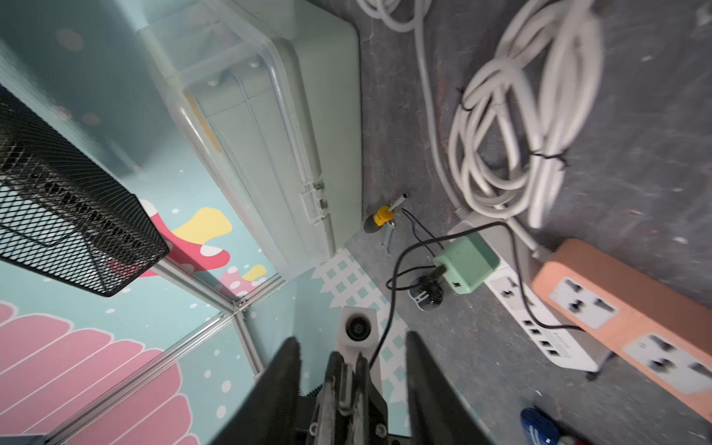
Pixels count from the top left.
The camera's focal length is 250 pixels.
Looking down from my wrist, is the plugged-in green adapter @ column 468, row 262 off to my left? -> Nope.
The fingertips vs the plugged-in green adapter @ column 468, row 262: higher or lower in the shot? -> Lower.
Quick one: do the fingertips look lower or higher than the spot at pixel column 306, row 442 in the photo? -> Higher.
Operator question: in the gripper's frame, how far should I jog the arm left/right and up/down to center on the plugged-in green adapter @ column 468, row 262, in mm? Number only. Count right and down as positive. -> 109, 53
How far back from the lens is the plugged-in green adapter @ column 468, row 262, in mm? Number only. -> 233
